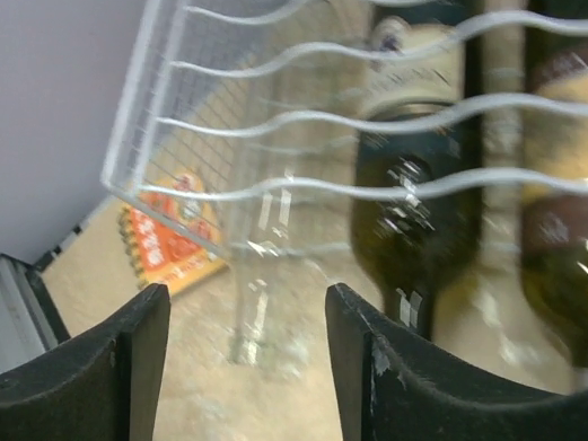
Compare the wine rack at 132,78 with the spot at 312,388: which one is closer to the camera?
the wine rack at 132,78

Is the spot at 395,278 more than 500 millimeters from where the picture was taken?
no

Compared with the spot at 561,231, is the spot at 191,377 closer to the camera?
no

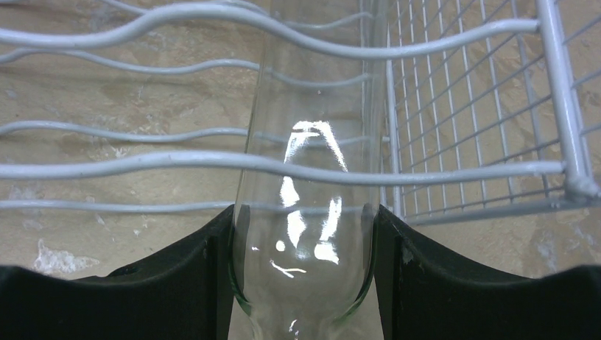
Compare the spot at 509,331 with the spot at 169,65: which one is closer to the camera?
the spot at 509,331

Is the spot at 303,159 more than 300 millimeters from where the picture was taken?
no

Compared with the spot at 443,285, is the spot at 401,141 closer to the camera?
no

